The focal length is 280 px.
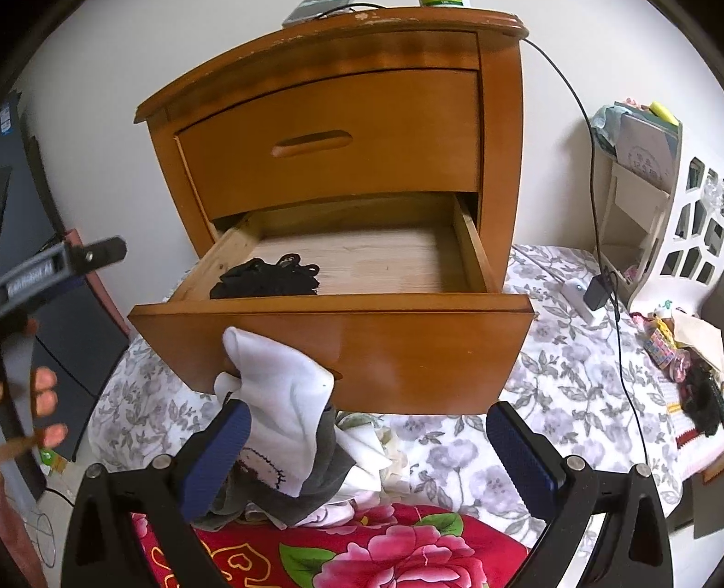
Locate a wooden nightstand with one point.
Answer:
[343, 132]

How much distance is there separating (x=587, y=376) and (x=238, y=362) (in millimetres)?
522

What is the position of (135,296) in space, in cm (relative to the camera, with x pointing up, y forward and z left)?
(2.1, 117.1, 122.1)

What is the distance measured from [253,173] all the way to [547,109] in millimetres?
655

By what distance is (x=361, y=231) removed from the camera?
46.3 cm

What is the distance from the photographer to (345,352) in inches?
8.28

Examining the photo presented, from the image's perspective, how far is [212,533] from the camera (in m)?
0.146

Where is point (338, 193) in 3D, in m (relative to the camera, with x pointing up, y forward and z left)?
(0.124, 0.332, 0.029)

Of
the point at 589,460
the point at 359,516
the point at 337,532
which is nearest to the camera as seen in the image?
the point at 337,532

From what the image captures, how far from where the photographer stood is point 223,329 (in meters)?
0.216

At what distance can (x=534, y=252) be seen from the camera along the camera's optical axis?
0.637m

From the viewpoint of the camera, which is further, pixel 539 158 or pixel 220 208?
pixel 539 158

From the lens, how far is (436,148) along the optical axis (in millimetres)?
277

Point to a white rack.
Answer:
[661,215]

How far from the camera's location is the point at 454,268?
0.360 metres

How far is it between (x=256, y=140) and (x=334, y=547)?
421 mm

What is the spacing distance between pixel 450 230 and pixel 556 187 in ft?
1.400

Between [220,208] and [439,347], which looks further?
[220,208]

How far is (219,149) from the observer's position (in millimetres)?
301

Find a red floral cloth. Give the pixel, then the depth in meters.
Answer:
(361, 551), 0.146 meters
